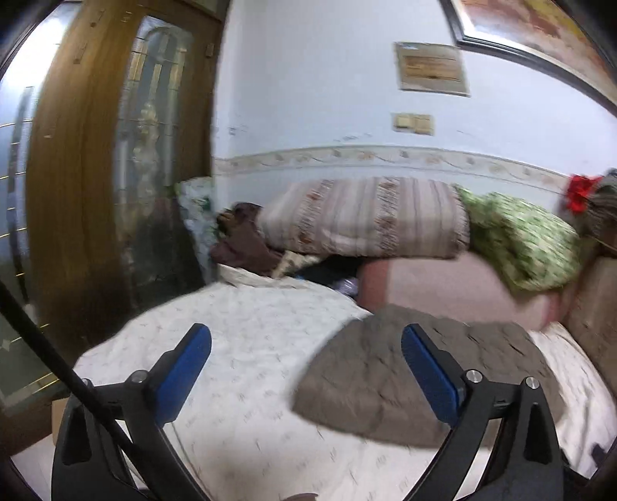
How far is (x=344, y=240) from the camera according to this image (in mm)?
778

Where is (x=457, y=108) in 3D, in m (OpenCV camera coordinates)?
(0.641, -0.637, 0.711)

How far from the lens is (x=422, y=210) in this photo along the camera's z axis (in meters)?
0.680

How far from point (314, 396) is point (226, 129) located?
1362 mm

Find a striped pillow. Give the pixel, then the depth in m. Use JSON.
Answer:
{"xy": [366, 219], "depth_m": 0.749}

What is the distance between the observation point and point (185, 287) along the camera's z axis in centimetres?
111.1

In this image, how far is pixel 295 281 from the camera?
0.850 m

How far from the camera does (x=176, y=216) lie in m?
1.008

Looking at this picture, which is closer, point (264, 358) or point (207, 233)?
point (264, 358)

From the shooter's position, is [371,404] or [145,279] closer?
[371,404]

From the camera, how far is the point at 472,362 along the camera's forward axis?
31.4cm

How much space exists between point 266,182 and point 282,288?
601 millimetres

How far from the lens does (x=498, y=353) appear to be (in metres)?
0.324

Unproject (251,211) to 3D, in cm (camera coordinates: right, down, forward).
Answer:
(-23.9, -20.0, 98.3)

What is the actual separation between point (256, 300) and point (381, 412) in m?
0.564

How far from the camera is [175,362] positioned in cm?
7.7

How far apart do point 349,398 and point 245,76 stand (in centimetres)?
152.6

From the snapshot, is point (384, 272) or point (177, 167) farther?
point (177, 167)
